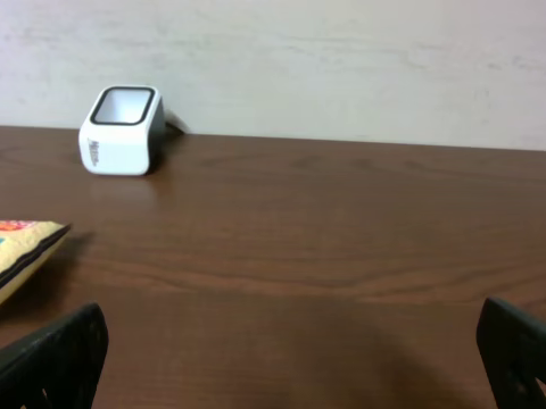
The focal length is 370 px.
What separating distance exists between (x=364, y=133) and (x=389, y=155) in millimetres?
56

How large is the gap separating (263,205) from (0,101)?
0.478m

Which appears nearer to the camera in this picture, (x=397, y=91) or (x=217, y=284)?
(x=217, y=284)

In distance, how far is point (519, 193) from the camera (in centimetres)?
46.8

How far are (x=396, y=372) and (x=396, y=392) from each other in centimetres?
1.6

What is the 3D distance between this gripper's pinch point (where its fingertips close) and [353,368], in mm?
187

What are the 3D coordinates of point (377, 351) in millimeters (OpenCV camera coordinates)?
(76, 108, 267)

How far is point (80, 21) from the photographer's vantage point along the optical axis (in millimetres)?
520

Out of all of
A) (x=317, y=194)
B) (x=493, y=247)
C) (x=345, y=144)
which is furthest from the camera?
(x=345, y=144)

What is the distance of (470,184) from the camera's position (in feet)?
1.594

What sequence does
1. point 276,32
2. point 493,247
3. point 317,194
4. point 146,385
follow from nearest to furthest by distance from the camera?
point 146,385 → point 493,247 → point 317,194 → point 276,32

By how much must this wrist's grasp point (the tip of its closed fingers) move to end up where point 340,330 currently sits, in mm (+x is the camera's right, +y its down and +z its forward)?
(49, 63, 189)

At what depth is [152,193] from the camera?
449 millimetres

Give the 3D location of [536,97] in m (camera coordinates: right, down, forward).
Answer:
(0.398, -0.163, 0.538)

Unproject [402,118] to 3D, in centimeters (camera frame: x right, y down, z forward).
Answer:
(20.2, -13.4, 56.6)

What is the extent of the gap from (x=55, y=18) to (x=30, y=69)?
0.093 meters

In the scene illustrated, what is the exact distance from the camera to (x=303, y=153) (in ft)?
1.812

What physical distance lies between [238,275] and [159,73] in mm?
365

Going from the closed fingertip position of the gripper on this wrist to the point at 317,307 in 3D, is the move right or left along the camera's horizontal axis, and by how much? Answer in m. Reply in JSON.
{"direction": "right", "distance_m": 0.034}

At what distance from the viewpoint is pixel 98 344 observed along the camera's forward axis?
91 millimetres

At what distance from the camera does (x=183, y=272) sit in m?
0.335

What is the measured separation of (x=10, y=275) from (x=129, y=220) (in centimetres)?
14.0

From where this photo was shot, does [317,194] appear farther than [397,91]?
No

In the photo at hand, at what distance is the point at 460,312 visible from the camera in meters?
0.299

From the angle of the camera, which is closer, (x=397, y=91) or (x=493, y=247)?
(x=493, y=247)

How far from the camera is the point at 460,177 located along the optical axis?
1.643 feet

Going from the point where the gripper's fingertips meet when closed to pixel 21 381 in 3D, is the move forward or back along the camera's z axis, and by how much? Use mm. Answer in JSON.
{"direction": "back", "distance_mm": 29}
